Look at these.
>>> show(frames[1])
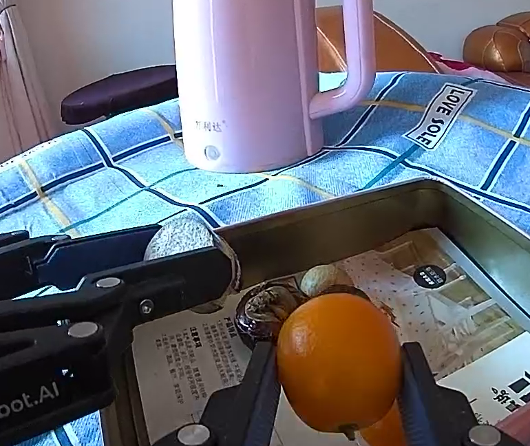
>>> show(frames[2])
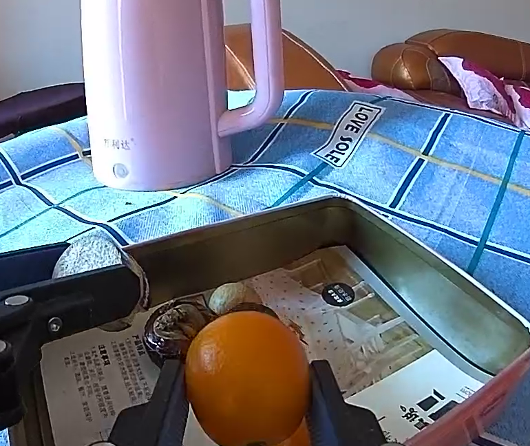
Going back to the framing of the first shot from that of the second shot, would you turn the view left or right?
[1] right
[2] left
2

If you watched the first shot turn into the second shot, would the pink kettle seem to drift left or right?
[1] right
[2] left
2

